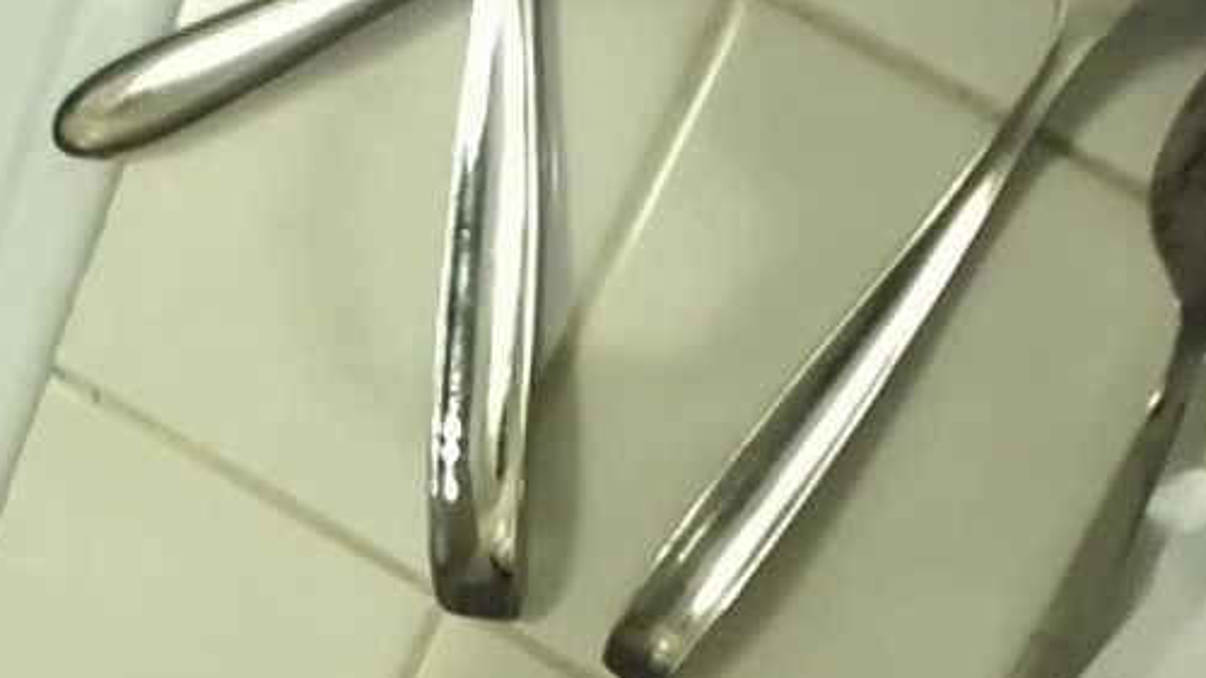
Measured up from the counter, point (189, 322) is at 0.0 inches.
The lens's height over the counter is 10.7 inches.
